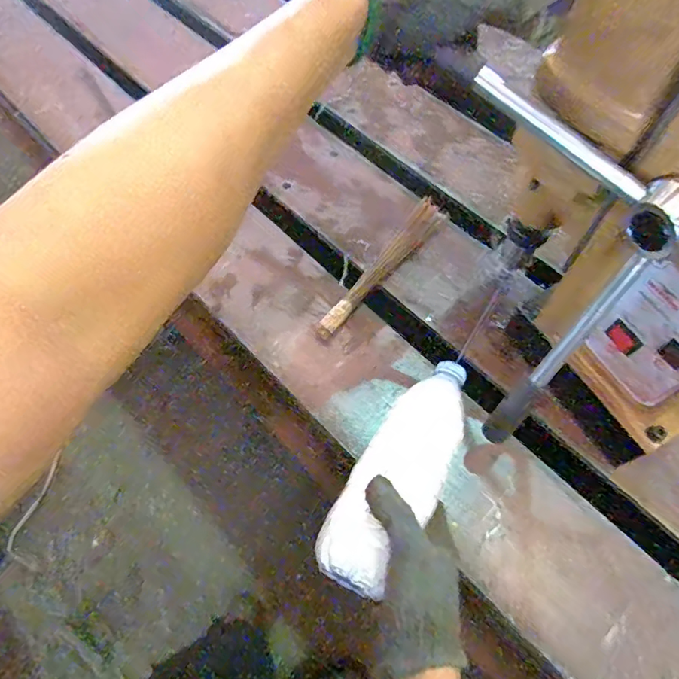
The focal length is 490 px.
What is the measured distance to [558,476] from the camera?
0.53 m

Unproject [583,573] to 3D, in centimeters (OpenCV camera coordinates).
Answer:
(24.6, 23.6, 49.5)

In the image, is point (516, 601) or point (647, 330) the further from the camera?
point (516, 601)

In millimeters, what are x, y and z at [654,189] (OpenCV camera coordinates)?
(215, -102, 335)

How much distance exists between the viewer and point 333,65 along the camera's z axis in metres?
0.28

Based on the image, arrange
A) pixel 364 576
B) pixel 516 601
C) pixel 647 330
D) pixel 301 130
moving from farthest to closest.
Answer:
pixel 301 130 > pixel 516 601 > pixel 647 330 > pixel 364 576

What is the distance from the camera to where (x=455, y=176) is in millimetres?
781

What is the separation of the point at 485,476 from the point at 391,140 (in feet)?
1.77

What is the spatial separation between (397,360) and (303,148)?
0.36m

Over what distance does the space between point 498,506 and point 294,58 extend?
46.2 centimetres

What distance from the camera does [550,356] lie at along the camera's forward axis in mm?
425

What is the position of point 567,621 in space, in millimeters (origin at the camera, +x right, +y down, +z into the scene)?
(221, 274, 478)

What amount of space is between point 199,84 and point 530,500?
497 millimetres

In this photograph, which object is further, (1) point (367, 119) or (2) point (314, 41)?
(1) point (367, 119)

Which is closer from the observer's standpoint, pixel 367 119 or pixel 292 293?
pixel 292 293

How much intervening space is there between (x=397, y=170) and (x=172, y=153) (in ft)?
1.90

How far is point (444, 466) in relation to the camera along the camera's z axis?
448mm

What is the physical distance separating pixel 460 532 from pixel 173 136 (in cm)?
46.5

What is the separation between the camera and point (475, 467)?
54.4 cm

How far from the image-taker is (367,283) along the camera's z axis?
2.083ft

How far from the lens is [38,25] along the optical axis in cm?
24.7

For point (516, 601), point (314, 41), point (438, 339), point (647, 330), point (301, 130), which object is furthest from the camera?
point (301, 130)

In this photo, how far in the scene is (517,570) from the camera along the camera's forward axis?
50.0 centimetres
